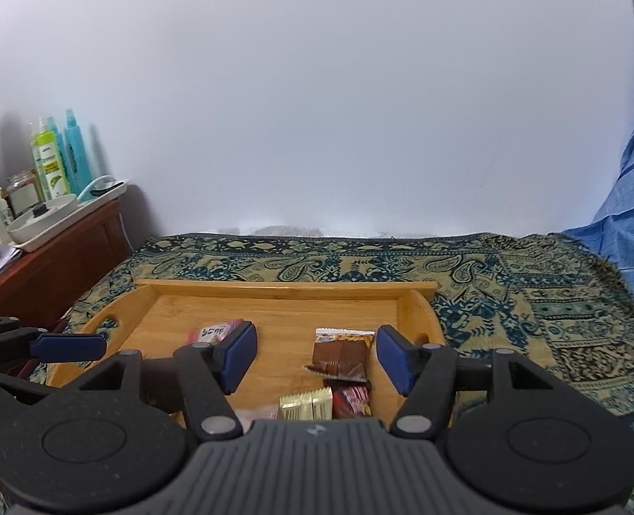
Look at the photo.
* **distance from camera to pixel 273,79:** 49.2 cm
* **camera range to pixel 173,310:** 38.3 cm
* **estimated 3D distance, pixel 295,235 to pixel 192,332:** 30.8 cm
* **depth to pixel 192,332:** 34.5 cm
